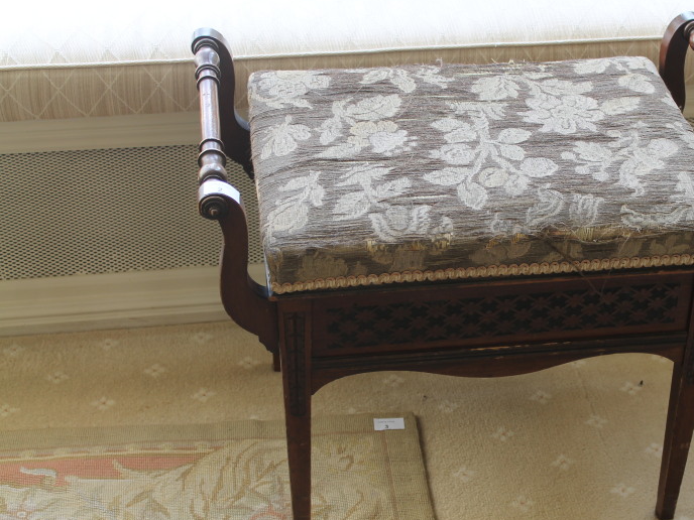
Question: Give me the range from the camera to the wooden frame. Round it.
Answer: 6 feet

